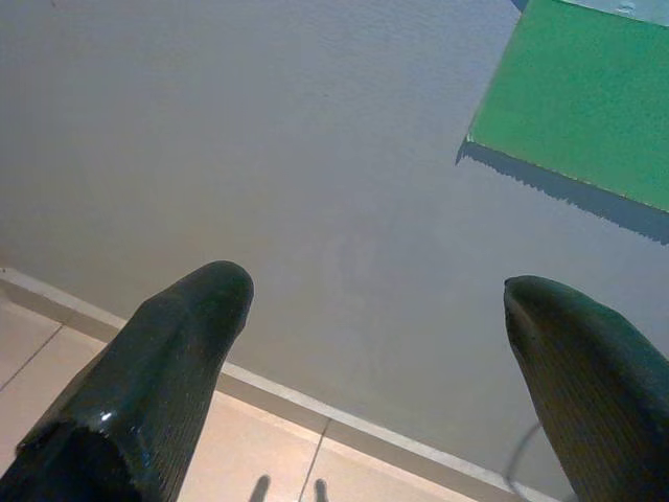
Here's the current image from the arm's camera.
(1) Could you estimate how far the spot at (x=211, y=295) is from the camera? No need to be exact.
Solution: Looks like 3in.
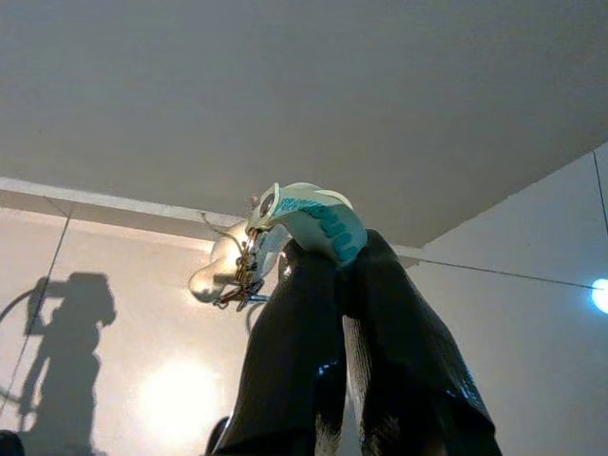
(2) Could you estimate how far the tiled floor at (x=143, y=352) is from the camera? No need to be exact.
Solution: Looks like 24in.
